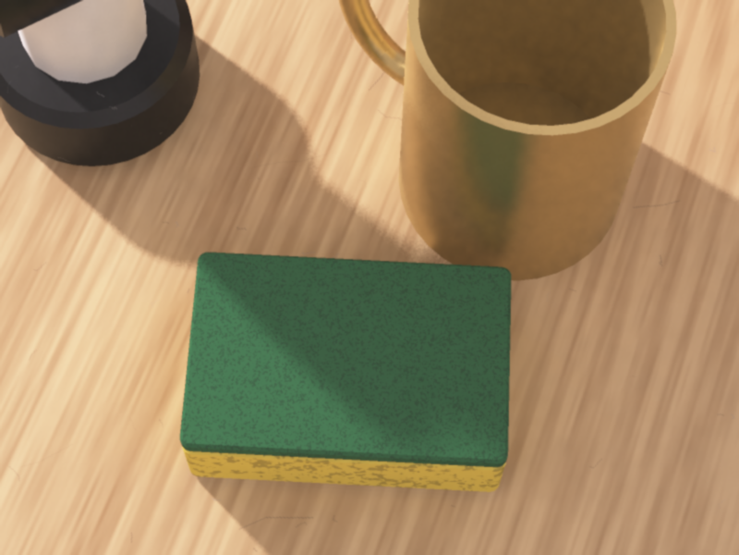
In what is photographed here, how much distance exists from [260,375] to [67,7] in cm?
12.6

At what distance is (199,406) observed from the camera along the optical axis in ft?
1.595

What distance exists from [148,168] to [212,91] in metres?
0.038

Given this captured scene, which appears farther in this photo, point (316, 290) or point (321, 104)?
point (321, 104)

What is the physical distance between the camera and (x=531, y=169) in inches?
18.32

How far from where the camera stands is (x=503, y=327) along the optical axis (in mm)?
497

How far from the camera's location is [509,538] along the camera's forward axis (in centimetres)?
50.6

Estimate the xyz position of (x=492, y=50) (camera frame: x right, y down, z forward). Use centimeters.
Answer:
(4.2, -7.7, 54.5)

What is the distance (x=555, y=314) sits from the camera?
536 millimetres

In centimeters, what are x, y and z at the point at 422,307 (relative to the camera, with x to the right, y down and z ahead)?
(1.7, 0.9, 49.9)

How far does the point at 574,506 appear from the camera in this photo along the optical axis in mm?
510

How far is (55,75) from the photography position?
1.729 ft

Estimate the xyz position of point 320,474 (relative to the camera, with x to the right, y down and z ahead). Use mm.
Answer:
(-15, 62, 502)

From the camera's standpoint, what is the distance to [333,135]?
56.2cm

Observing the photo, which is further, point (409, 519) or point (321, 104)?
point (321, 104)

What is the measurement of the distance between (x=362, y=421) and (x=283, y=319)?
4.1 cm

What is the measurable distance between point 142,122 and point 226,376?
9.9 centimetres

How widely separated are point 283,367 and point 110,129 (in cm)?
10.4

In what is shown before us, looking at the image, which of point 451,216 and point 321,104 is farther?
point 321,104

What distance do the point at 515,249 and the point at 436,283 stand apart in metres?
0.032

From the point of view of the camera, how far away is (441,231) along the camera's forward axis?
52.7 cm
